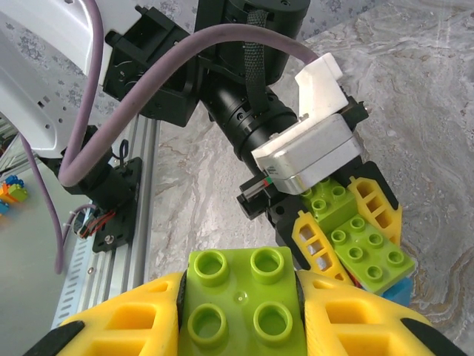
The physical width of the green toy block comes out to 3 centimetres.
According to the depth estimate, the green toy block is 18 centimetres from the camera.
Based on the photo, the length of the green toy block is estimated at 5 centimetres.
